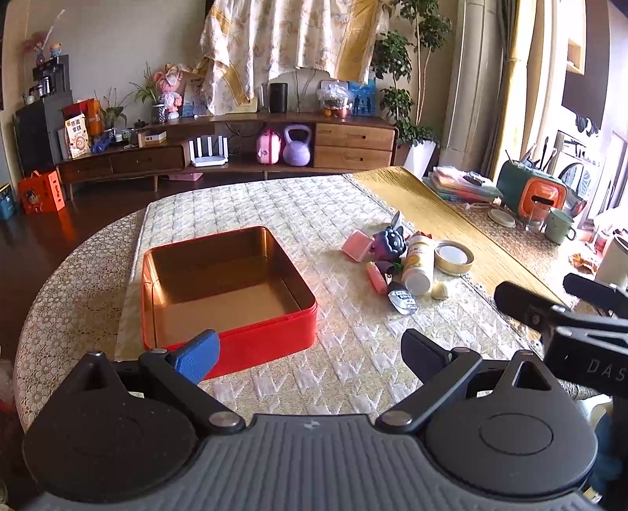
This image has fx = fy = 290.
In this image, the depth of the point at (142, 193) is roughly one hundred seventy-seven centimetres.
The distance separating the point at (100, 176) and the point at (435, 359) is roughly two hundred twenty-nine centimetres.
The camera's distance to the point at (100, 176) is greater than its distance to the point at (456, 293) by one hundred twenty-four centimetres.
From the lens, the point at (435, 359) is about ten centimetres away.
